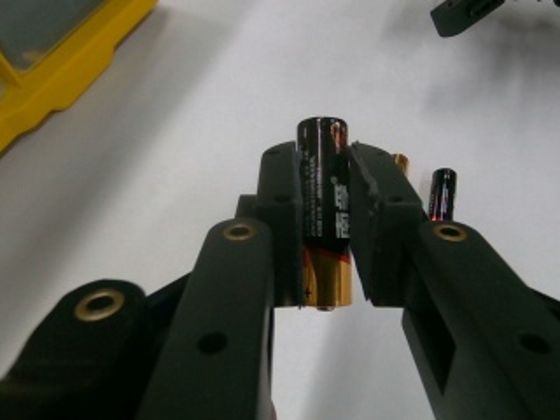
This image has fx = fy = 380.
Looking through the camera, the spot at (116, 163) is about 23.3 cm away.
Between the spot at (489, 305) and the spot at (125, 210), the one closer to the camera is the spot at (489, 305).
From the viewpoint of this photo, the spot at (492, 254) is 7.1 cm away.
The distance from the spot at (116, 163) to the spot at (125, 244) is 5.5 cm.
